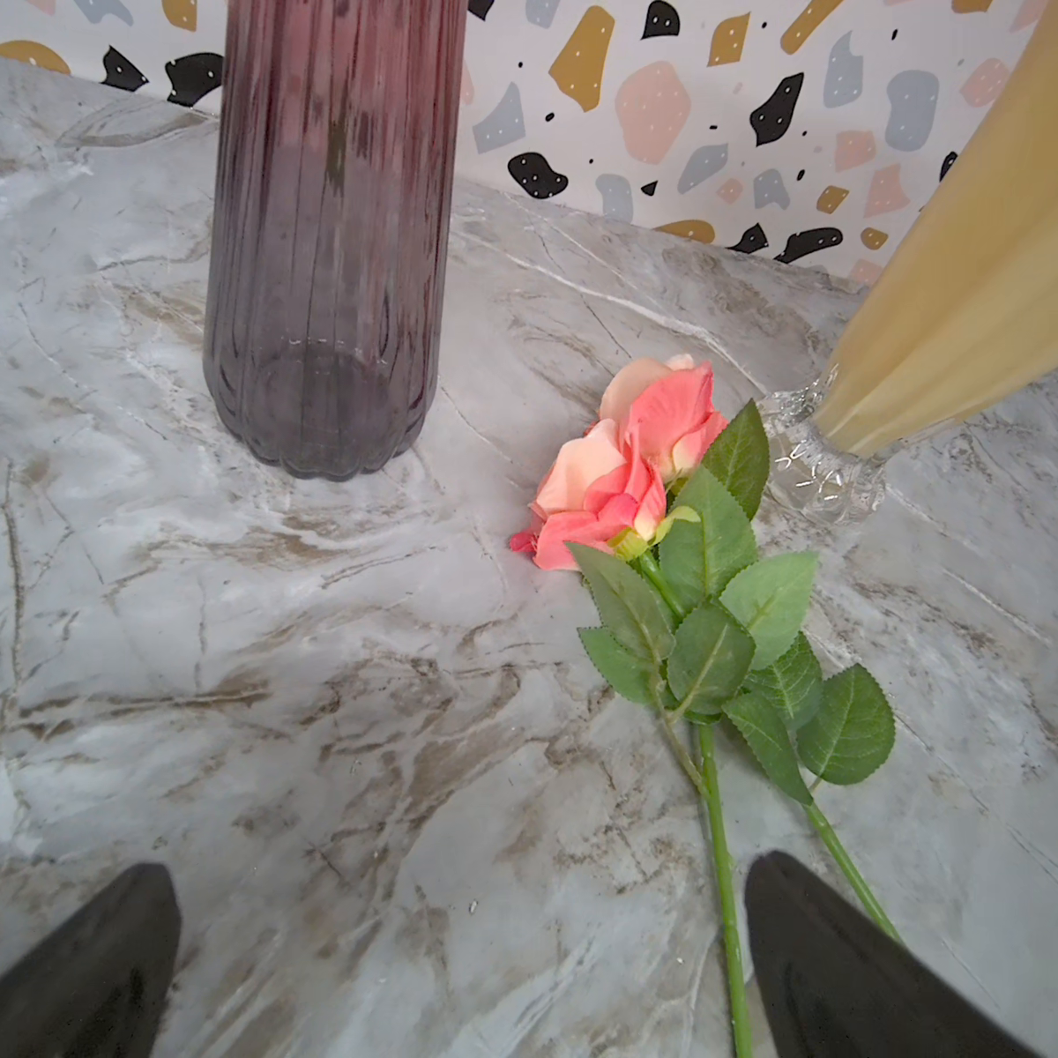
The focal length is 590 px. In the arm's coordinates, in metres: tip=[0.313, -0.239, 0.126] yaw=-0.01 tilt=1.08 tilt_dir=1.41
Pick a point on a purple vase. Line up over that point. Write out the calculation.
Purple vase: at (342, 75)
Spot straight below the gripper: (362, 931)
Gap right in the picture: about -0.042 m
Gap up in the picture: about 0.185 m
Picture right, in the arm's axes = (cos(yaw), sin(yaw)) = (cos(-0.01), sin(-0.01)) = (1.000, -0.010)
Picture up, in the arm's axes = (-sin(yaw), cos(yaw)) = (0.010, 1.000)
Move = gap right * picture right + gap up * picture up = -0.042 * (1.000, -0.010) + 0.185 * (0.010, 1.000) = (-0.040, 0.185) m
Target = tip + move = (0.313, -0.239) + (-0.040, 0.185) = (0.273, -0.054) m
Distance to move = sqrt((-0.040)^2 + 0.185^2) = 0.189 m
Lined up before the move (within 0.02 m)? 0.189 >= 0.02, so no
